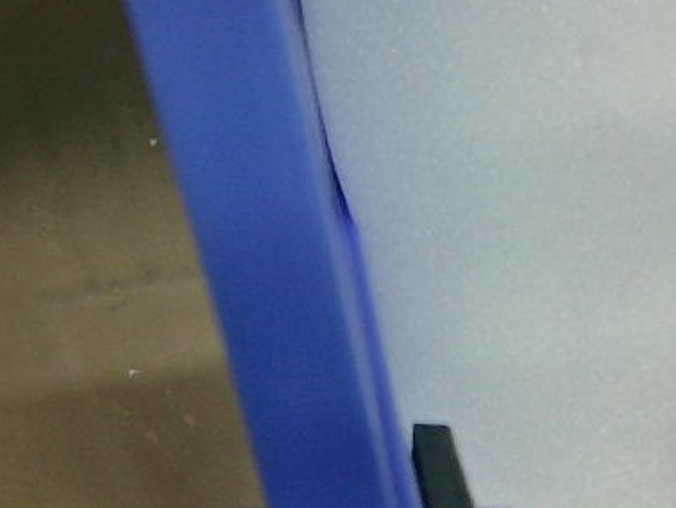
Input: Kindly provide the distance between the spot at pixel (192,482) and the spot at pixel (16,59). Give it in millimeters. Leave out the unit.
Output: 141
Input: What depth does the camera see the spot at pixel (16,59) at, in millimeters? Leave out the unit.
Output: 220
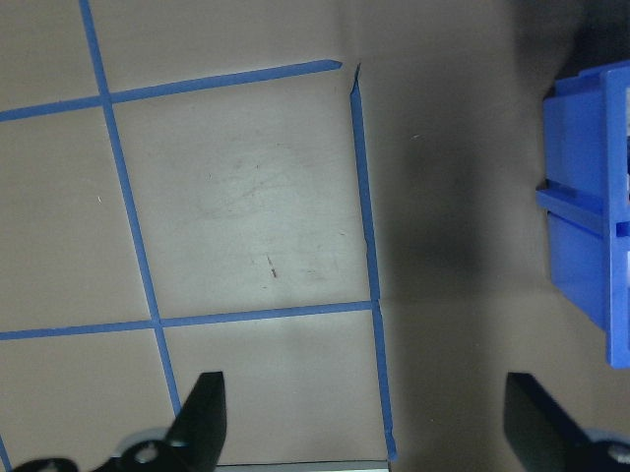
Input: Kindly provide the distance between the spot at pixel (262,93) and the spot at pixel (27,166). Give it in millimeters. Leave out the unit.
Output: 256
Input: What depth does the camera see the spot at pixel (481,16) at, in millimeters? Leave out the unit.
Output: 392
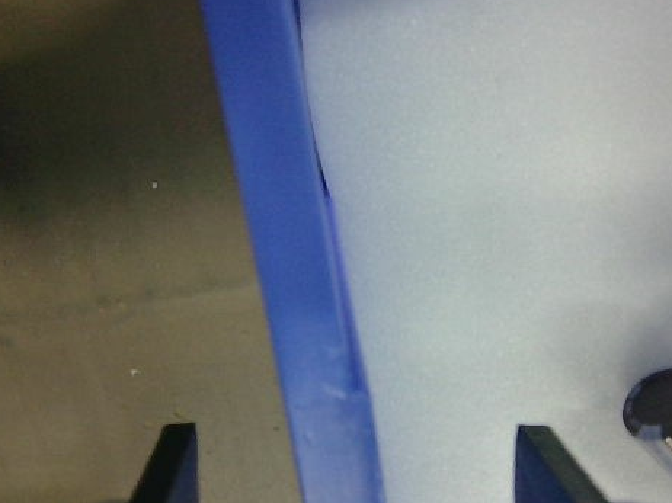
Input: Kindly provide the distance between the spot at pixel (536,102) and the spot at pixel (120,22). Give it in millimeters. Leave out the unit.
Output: 148
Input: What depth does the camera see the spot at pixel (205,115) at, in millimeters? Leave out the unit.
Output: 238
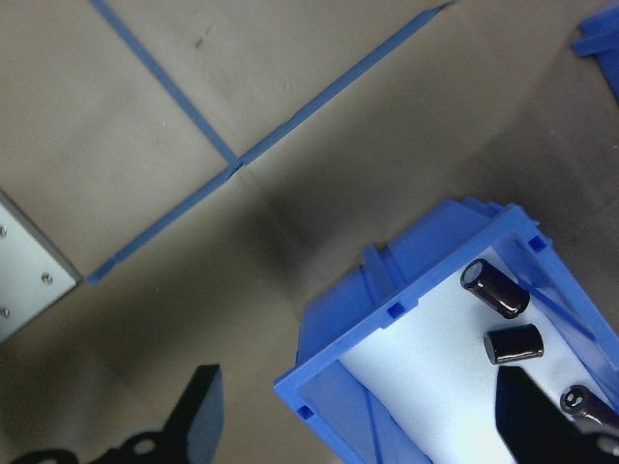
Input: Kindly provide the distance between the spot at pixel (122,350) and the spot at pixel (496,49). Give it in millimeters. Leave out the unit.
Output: 441
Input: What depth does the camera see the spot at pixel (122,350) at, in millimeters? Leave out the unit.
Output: 442
